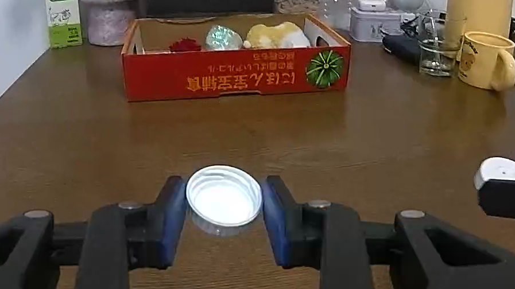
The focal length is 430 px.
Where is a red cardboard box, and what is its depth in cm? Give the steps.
Pixel: (157, 73)
Edges: (122, 60), (350, 50)
Size in the image = sqrt((350 - 122)**2 + (60 - 50)**2) = 228 px
Real size ~ 32.4 cm
Distance = focal length * real size / size in the image = 430 * 32.4 / 228 = 61.1 cm
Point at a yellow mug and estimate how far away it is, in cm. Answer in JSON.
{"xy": [486, 55], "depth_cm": 61.1}
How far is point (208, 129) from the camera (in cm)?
52.1
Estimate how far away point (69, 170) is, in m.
0.43
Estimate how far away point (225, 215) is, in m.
0.14
